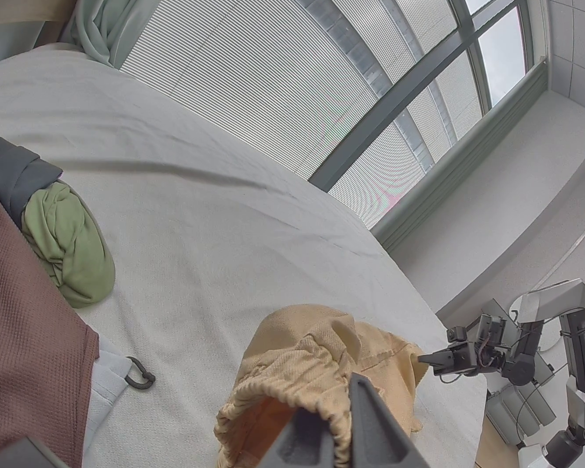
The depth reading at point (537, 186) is 128.8 cm.
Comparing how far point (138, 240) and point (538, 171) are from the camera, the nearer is point (138, 240).
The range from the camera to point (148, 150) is 44.4 cm.
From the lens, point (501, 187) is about 154.0 cm away.
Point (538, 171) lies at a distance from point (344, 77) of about 192.9 cm.
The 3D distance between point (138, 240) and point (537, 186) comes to 258.5 cm.
